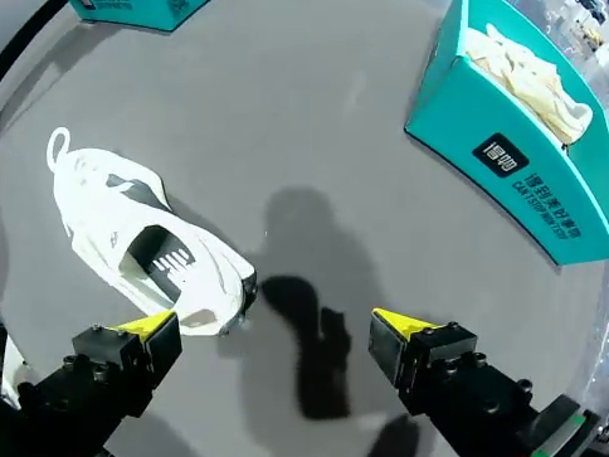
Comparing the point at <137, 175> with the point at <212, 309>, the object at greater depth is the point at <137, 175>.
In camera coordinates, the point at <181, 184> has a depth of 0.277 m.
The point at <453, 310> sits 0.276 m from the camera.
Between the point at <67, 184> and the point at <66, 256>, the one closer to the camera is the point at <67, 184>.
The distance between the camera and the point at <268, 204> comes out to 0.281 m.
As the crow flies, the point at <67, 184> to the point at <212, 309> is 0.218 m.
